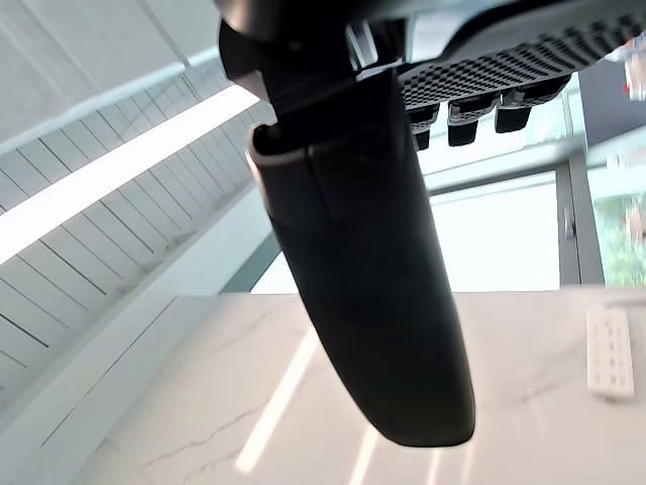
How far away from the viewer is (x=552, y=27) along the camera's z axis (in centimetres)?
5.1

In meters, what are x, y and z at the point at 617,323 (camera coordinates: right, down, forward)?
(0.481, 0.131, 0.507)

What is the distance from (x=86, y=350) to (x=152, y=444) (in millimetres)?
430

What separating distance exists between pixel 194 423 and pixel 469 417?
1.031 meters

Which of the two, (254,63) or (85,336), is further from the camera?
(85,336)

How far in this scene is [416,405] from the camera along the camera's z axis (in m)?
0.066

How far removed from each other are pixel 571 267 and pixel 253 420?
0.958m

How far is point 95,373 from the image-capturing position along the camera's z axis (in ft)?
3.538

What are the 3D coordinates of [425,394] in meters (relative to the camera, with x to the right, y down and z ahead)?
(0.020, 0.031, 0.065)

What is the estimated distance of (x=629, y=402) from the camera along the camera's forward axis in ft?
1.473

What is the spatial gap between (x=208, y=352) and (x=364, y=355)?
3.911ft

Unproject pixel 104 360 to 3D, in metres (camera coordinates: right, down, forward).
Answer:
(-0.819, 0.415, 1.104)

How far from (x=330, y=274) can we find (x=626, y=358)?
0.644m

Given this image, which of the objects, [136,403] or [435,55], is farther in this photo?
[136,403]

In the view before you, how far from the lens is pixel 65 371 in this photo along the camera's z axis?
1018 mm

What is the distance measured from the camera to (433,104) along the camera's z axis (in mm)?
101

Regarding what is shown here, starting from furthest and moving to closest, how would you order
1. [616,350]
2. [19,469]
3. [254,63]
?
[19,469] > [616,350] > [254,63]

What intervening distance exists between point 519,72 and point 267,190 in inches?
2.42

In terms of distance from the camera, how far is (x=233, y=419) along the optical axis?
82.0 cm

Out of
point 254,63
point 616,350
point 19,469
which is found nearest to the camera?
point 254,63

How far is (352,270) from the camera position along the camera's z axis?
5.6 cm

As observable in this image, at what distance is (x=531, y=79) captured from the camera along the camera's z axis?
72mm

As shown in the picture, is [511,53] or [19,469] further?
[19,469]
